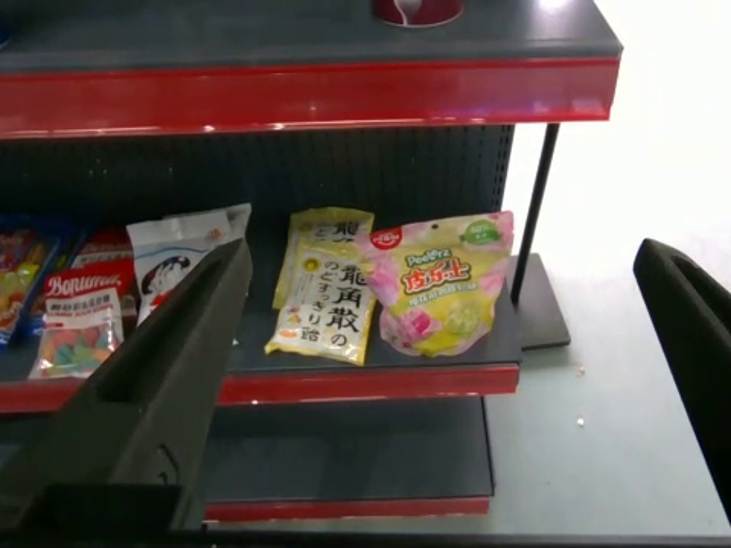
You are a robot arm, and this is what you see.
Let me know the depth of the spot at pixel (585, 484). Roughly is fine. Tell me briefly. That's 104 cm.
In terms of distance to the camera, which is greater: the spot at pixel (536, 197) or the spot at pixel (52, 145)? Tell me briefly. the spot at pixel (536, 197)
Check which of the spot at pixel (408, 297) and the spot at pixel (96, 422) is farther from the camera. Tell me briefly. The spot at pixel (408, 297) is farther.
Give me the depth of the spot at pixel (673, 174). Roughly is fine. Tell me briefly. 160 cm from the camera.
